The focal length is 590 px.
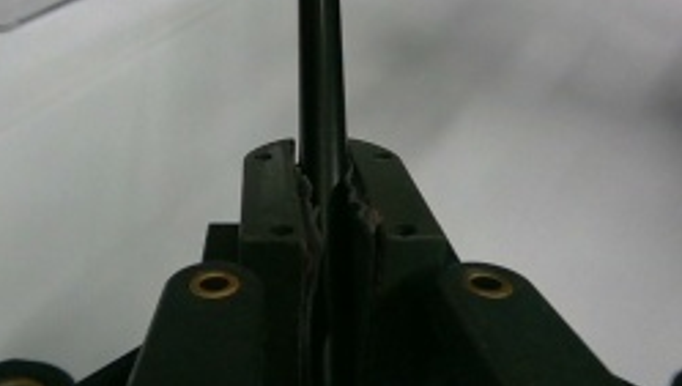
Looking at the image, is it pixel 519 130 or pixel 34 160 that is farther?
pixel 519 130

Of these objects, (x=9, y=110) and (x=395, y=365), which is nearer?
(x=395, y=365)

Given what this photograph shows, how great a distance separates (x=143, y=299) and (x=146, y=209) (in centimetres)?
3.3

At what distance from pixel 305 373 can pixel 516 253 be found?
0.184 metres

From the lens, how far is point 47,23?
0.226 metres

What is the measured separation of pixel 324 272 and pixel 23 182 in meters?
0.147

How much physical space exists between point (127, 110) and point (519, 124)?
0.600ft

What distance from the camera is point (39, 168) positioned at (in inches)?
7.55

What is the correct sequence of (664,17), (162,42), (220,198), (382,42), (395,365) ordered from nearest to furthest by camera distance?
(395,365), (220,198), (162,42), (382,42), (664,17)

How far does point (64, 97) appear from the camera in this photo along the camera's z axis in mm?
210

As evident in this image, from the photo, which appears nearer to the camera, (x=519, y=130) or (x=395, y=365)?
(x=395, y=365)

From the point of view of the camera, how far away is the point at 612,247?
273 millimetres

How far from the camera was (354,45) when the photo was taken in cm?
28.5

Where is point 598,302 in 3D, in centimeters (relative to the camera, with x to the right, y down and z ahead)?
(10.1, 4.3, 25.3)

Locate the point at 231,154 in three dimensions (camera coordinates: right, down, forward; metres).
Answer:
(-0.042, -0.015, 0.225)

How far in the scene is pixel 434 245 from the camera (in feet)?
0.251

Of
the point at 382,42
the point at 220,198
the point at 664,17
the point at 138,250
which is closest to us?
the point at 138,250

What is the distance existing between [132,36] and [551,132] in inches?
7.93

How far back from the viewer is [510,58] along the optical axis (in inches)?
12.74

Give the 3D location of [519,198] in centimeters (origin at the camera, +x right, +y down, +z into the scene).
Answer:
(7.5, 0.2, 26.9)

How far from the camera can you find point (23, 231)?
7.02 inches

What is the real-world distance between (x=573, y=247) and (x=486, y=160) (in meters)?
0.051

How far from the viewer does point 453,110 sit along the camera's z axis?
28.5cm
